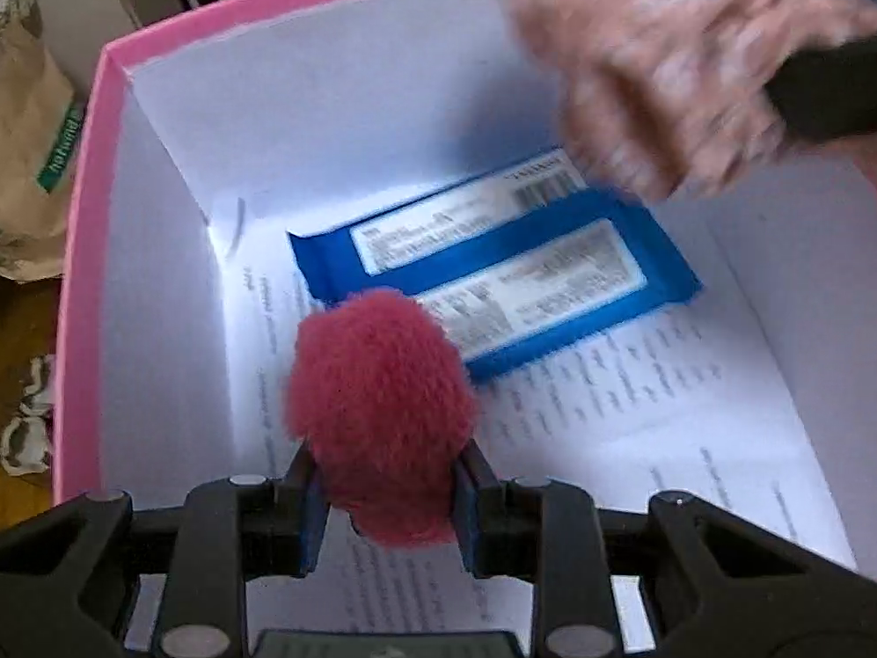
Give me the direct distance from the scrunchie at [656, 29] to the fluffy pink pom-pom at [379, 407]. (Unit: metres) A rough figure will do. 0.09 m
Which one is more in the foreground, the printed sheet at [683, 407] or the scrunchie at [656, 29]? The scrunchie
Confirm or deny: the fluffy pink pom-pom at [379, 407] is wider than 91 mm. No
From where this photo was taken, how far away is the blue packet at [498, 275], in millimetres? 239 mm
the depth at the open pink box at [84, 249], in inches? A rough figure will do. 6 in
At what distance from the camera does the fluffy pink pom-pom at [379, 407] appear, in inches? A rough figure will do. 5 in
